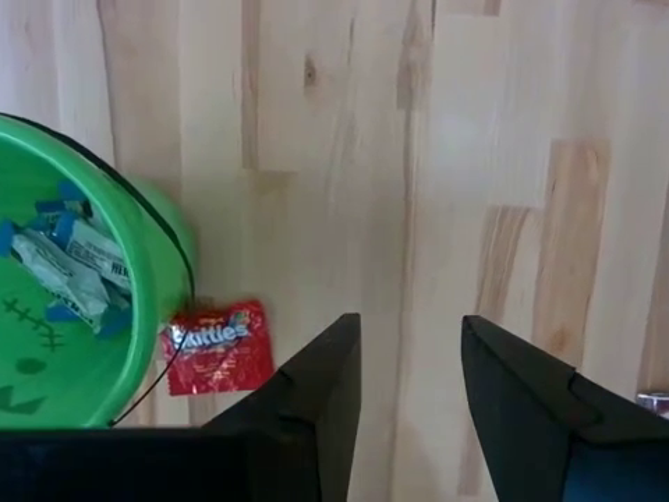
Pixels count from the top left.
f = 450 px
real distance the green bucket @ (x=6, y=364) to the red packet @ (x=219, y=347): 5.0 inches
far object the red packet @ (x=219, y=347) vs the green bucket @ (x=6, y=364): The red packet
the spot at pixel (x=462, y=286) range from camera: 13.0 inches
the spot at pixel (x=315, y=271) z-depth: 13.3 inches
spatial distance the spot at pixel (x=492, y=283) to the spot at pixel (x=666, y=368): 6.0 inches
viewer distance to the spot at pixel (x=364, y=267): 13.2 inches
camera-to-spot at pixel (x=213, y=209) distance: 13.3 inches
